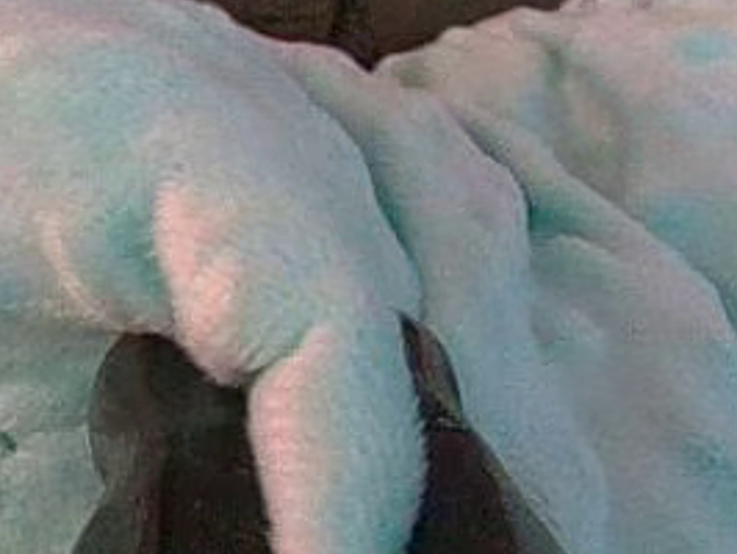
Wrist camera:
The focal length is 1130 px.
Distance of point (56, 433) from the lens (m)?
approx. 0.112 m
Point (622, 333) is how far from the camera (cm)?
approx. 14.0 cm
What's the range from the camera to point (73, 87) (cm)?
approx. 9.1 cm
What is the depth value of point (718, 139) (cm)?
approx. 17.8 cm
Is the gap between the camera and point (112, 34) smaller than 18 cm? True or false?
true
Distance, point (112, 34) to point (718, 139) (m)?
approx. 0.109 m
